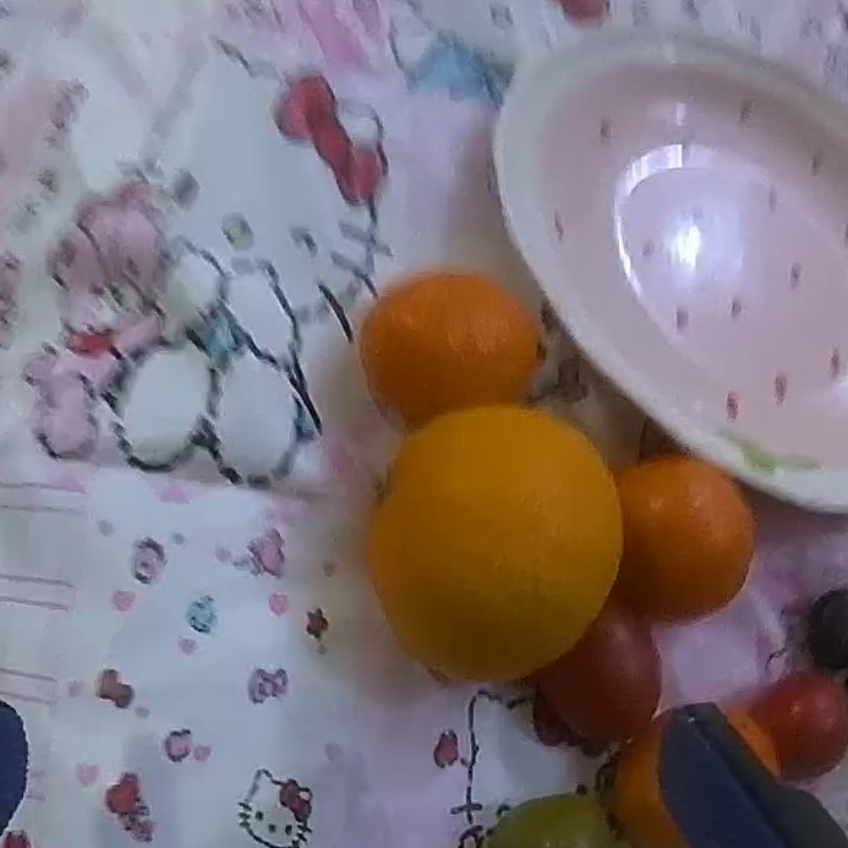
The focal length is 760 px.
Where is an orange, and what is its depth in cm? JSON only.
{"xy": [494, 526], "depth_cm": 14.6}
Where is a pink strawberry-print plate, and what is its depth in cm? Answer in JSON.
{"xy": [726, 239], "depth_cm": 23.6}
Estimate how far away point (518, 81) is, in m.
0.218
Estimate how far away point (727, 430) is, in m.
0.204
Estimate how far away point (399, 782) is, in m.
0.170
